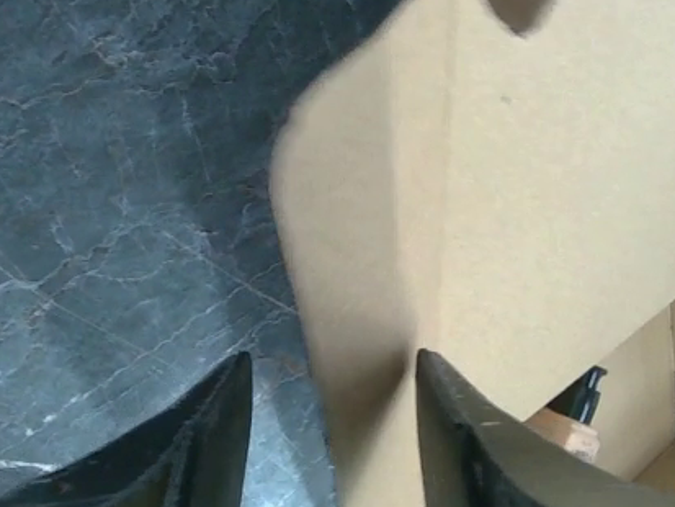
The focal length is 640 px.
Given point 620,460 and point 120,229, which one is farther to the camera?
point 620,460

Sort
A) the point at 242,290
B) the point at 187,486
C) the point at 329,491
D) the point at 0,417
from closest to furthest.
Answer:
the point at 187,486 < the point at 0,417 < the point at 242,290 < the point at 329,491

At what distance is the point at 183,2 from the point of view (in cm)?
20.6

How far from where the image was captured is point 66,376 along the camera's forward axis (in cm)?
20.7

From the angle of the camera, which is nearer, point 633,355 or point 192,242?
point 192,242

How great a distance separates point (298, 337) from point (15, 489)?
0.189m

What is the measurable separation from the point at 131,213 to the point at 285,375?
0.295ft

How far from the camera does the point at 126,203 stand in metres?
0.207

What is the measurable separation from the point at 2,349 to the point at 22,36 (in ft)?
0.302

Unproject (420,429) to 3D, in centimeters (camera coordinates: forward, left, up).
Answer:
(14.1, -1.9, -3.9)

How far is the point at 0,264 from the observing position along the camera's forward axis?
0.190 metres

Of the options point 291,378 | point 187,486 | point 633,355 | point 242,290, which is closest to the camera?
point 187,486

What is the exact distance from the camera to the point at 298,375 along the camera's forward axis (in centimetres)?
25.9

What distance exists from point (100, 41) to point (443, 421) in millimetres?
154

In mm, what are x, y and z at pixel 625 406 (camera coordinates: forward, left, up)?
(400, -182, -97)

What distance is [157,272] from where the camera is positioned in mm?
218

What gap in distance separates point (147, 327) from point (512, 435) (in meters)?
0.155

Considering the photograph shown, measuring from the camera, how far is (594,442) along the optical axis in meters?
0.334

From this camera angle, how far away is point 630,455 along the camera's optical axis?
0.417m

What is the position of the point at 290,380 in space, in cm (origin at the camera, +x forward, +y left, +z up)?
(25.7, 1.9, -5.1)

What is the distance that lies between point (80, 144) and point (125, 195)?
21 mm

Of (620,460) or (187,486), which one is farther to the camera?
(620,460)

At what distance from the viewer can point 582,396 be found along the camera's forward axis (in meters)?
0.332
